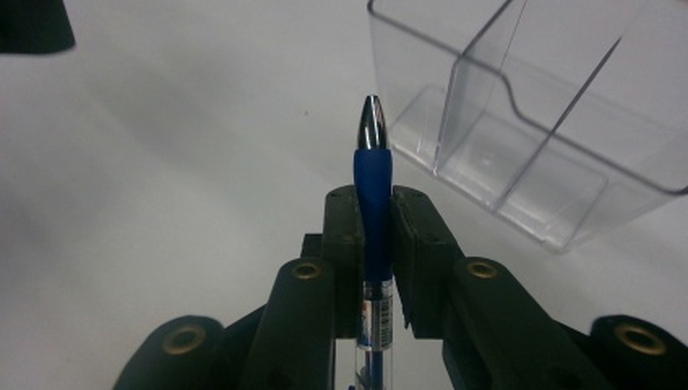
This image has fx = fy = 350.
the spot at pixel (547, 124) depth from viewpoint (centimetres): 21.6
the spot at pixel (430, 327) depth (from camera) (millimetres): 76
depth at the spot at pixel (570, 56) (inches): 9.1
